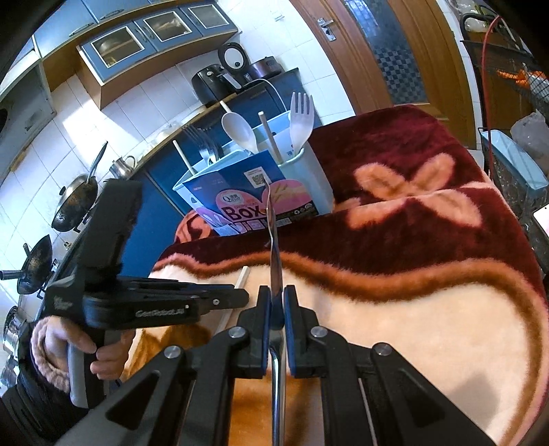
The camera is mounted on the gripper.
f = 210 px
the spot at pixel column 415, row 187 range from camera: 8.0 inches
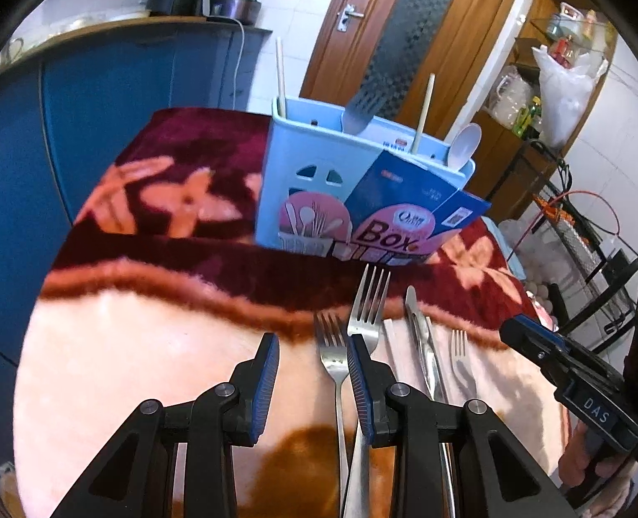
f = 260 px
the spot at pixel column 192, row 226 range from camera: 8.7 inches
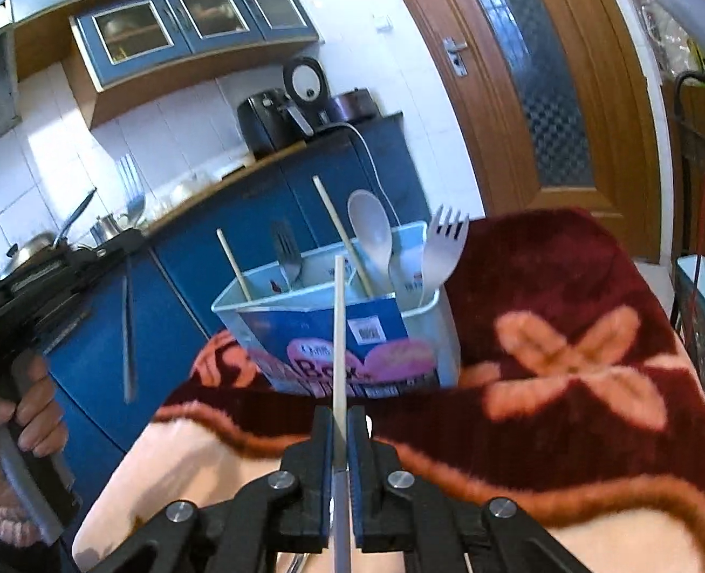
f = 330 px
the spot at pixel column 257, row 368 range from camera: 15.3 inches
